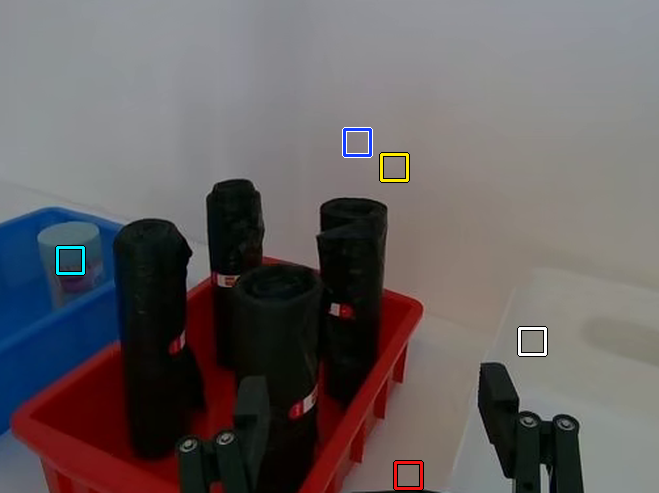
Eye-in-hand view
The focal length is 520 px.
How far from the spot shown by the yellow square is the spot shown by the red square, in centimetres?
Approximately 26.7 cm.
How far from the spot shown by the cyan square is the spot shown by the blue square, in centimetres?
About 27.8 cm apart.
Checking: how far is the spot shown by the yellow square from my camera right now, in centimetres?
Depth: 48.8 cm.
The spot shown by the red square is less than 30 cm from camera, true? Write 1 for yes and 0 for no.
0
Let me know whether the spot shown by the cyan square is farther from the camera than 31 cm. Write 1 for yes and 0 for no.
1
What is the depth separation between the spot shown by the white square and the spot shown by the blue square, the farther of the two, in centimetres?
My estimate is 9.2 cm.
